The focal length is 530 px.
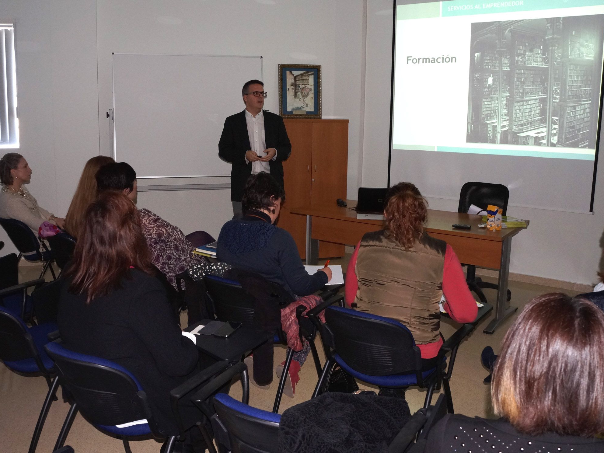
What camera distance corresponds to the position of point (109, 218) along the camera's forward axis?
6.13 feet

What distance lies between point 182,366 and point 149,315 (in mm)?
235

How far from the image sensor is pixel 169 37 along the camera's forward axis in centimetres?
562

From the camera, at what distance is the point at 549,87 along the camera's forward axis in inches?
189

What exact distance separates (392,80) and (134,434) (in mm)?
4648

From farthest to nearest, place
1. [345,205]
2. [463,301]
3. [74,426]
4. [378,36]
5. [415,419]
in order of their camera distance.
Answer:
[378,36]
[345,205]
[74,426]
[463,301]
[415,419]

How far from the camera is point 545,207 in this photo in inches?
195

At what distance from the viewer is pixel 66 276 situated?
195cm

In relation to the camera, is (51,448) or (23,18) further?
(23,18)

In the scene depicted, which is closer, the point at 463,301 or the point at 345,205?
the point at 463,301

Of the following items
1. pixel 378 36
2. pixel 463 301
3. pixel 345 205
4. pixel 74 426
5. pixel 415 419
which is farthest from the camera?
pixel 378 36

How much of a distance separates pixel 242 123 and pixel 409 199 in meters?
3.08

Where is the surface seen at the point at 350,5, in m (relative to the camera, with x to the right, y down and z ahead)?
(0.53, -2.42, 5.82)

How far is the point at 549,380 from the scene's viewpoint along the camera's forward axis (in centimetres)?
105

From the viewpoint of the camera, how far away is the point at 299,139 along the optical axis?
18.1 ft

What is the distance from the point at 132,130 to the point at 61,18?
1.28 metres

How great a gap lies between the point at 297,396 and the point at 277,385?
0.53 ft

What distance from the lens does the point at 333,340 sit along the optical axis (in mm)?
2394

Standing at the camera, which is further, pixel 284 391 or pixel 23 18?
pixel 23 18

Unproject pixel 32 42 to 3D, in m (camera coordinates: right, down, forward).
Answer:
(-2.69, -1.84, 5.33)

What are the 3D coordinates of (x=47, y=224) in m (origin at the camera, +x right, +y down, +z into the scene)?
(-1.88, -0.02, 3.94)

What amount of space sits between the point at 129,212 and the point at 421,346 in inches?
53.6

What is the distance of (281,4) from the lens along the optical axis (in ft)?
19.2
